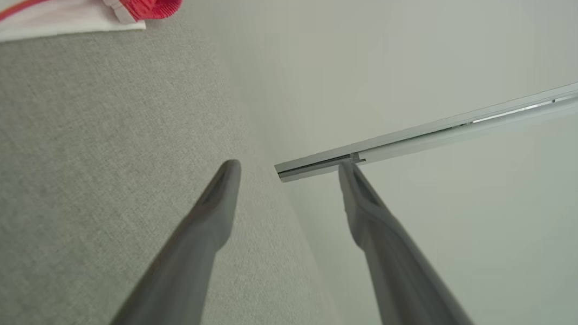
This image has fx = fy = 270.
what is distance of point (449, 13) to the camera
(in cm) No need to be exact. 54
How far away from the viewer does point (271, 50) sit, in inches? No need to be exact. 26
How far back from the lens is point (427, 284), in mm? 62
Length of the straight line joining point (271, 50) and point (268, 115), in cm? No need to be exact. 17
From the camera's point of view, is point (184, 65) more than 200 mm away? Yep.
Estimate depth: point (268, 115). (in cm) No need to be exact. 74
